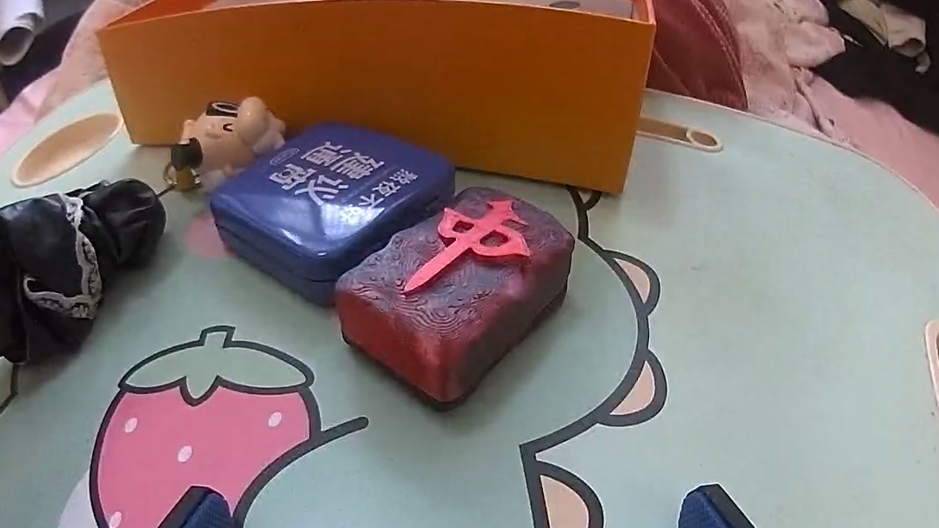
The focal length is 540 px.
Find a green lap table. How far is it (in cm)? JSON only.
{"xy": [761, 311], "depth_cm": 15.6}
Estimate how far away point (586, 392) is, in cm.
13.8
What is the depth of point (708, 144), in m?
0.22
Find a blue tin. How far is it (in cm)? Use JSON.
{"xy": [334, 207], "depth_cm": 15.4}
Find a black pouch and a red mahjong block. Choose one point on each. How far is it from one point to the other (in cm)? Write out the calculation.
Black pouch: pixel (47, 277), depth ~ 13.0 cm
Red mahjong block: pixel (456, 290), depth ~ 12.7 cm
Difference in the image plane ~ 12.7 cm
Depth difference = 13.0 - 12.7 = 0.3 cm
Distance = sqrt(difference in the image plane**2 + depth difference**2) = sqrt(12.7**2 + 0.3**2) = 12.7 cm
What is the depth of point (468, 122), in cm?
17.9
